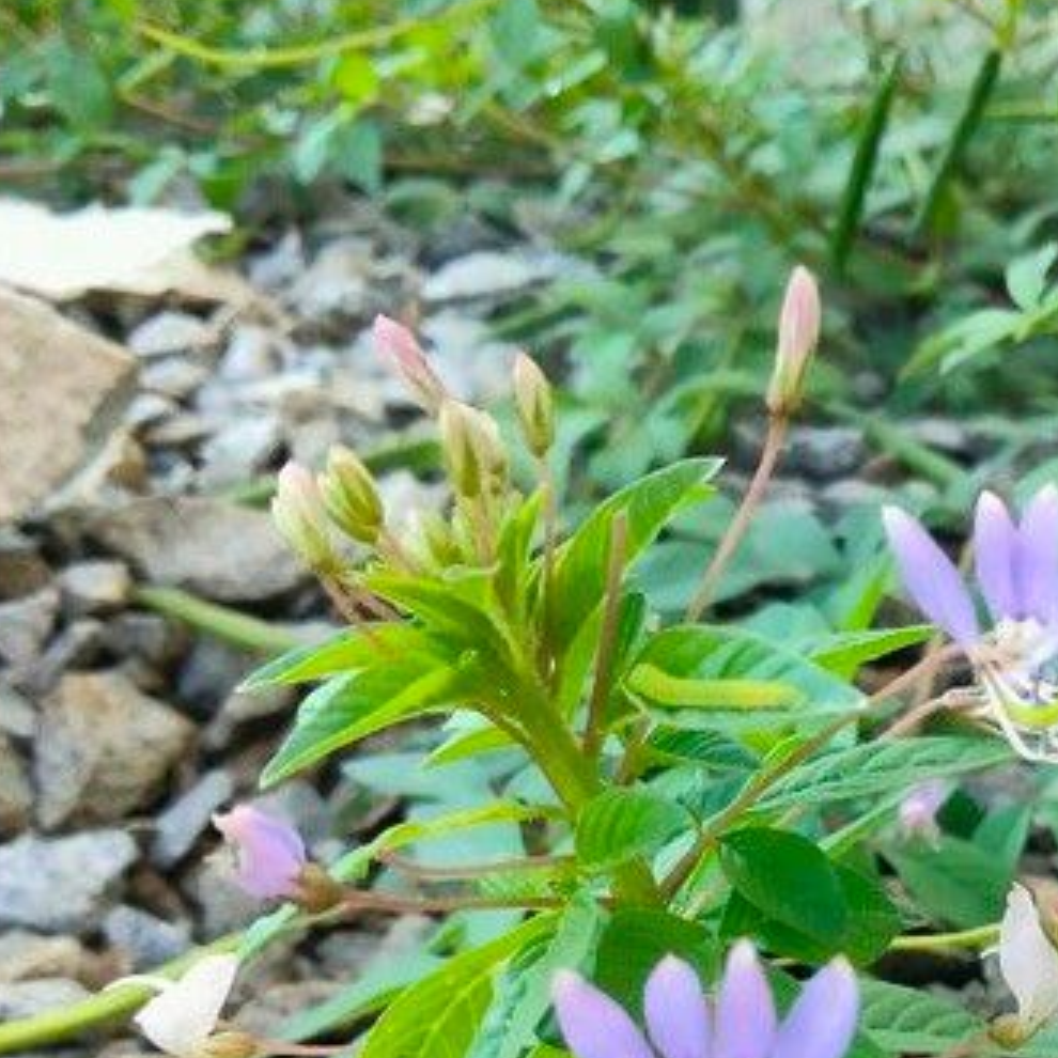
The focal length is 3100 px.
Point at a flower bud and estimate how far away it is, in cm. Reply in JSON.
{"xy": [793, 341], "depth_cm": 21.5}
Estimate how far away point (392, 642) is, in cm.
19.8
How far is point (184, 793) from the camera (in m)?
0.30
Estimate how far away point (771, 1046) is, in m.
0.19
